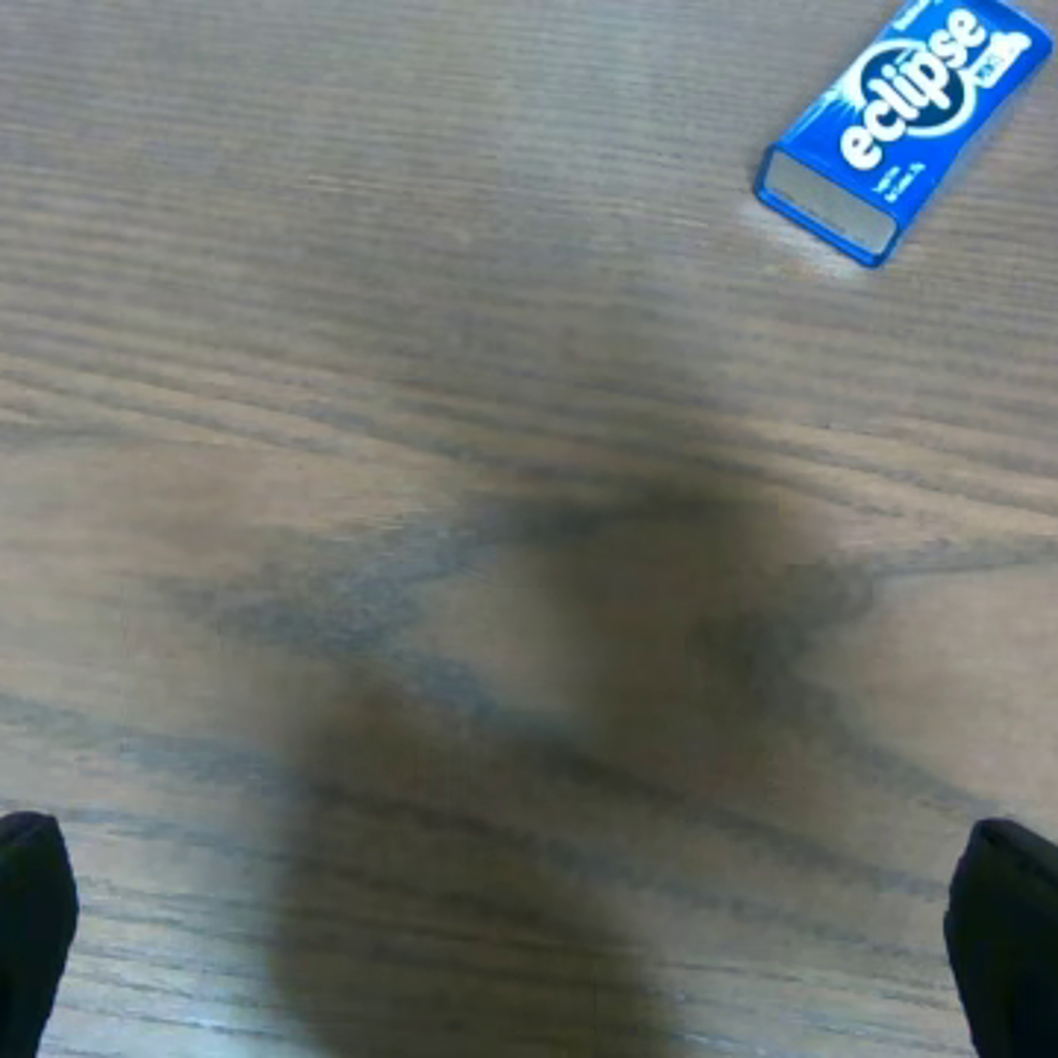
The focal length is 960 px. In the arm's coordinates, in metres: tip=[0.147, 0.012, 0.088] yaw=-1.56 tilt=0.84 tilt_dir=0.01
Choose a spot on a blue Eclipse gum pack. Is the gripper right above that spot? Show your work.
Blue Eclipse gum pack: at (853, 171)
Spot straight below the gripper: (497, 891)
Error right in the image: about 0.084 m
Error up in the image: about 0.160 m
Image right, in the arm's axes = (cos(yaw), sin(yaw)) = (cos(-1.56), sin(-1.56)) = (0.011, -1.000)
Image up, in the arm's axes = (-sin(yaw), cos(yaw)) = (1.000, 0.011)
Move = error right * image right + error up * image up = 0.084 * (0.011, -1.000) + 0.160 * (1.000, 0.011) = (0.161, -0.082) m
New position = tip + move = (0.147, 0.012) + (0.161, -0.082) = (0.308, -0.070) m
Distance to move = sqrt(0.161^2 + (-0.082)^2) = 0.181 m
Lined up (within 0.02 m)? 0.181 >= 0.02, so no
